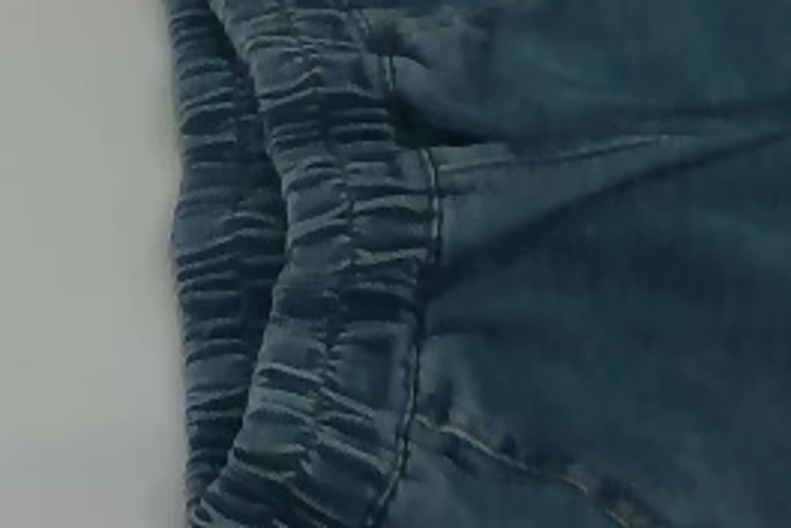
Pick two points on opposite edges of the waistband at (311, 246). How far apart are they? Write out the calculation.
Actual span ≈ 7.4 cm
Edges: (175, 250), (432, 243)
Span in pixels = √((432 − 175)² + (250 − 243)²) = 257 px
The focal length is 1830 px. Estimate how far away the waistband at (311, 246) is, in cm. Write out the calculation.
Depth = focal length × actual span ÷ span in pixels = 1830 × 7.4 ÷ 257 = 52.7 cm
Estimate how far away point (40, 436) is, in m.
0.491
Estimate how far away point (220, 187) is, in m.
0.538
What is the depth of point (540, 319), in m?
0.514
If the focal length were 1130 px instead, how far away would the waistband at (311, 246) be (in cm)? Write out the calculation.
Depth = focal length × actual span ÷ span in pixels = 1130 × 7.4 ÷ 257 = 32.5 cm
